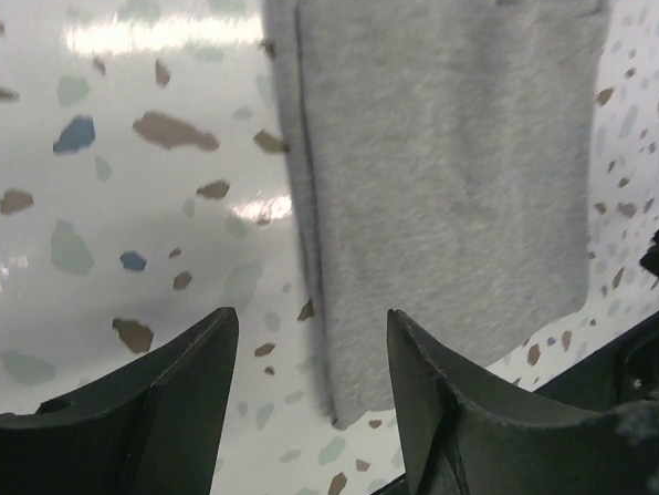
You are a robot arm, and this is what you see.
How far back from the lens is point (415, 150)? Answer: 210 mm
Checking: how far is point (492, 13) from my camera right now? Answer: 218 mm
What's the distance from my viewpoint to point (269, 387)? Answer: 213 mm
Tell which is farther away: point (410, 35) or point (380, 371). Answer: Point (380, 371)
Point (419, 169) vs point (634, 63): is the first one nearer the camera? Answer: Yes
